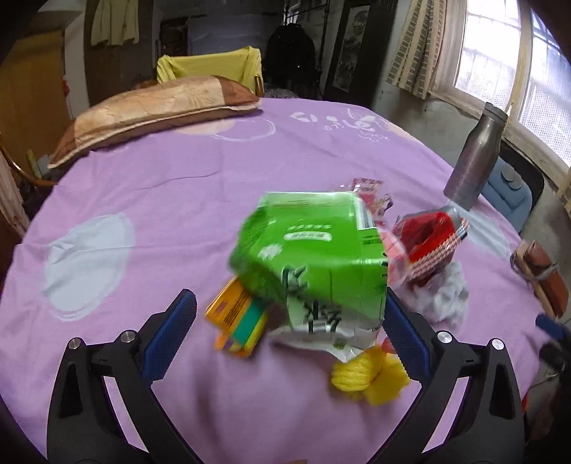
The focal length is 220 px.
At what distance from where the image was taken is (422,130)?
3.917 ft

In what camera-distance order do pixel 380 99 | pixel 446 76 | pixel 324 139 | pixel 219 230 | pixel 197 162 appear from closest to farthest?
pixel 219 230, pixel 197 162, pixel 324 139, pixel 446 76, pixel 380 99

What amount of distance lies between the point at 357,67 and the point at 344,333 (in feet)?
6.33

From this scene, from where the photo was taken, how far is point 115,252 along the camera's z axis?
0.19 metres

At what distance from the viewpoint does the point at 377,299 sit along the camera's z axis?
0.09m

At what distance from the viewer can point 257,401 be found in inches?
4.56

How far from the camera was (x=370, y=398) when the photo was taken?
4.30 inches

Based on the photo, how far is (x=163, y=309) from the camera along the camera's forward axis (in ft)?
0.51

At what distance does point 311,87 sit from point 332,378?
8.582ft

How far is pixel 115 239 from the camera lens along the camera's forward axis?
0.20 metres

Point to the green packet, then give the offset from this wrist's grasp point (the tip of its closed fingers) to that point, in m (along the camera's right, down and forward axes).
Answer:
(314,257), offset (0.013, -0.022, -0.033)

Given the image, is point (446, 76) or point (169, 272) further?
point (446, 76)

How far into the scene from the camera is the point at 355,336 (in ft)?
0.33

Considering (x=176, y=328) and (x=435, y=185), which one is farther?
(x=435, y=185)

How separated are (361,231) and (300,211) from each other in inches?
1.54

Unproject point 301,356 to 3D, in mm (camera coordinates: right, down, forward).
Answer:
(11, 96, 144)

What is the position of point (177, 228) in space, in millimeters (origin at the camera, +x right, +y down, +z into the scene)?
(-121, 1, 223)

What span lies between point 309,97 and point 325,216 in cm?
256.7
